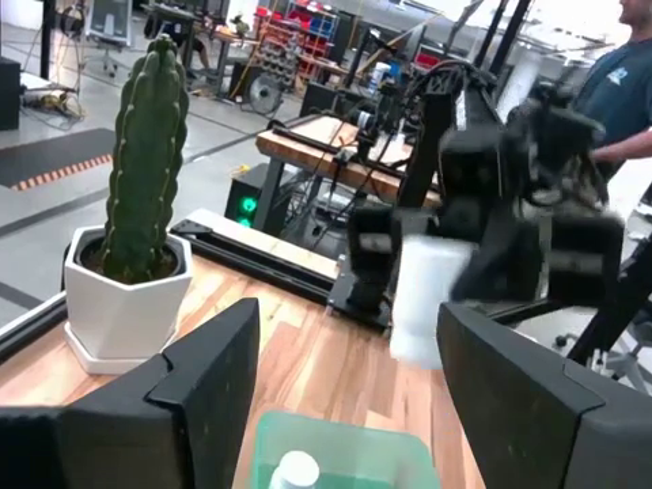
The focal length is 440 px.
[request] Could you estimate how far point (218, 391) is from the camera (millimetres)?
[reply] 72
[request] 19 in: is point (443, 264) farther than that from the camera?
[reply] No
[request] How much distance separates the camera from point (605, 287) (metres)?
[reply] 0.286
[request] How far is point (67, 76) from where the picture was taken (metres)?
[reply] 4.570
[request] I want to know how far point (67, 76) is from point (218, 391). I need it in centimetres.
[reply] 556.2
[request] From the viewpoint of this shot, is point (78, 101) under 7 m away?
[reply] Yes
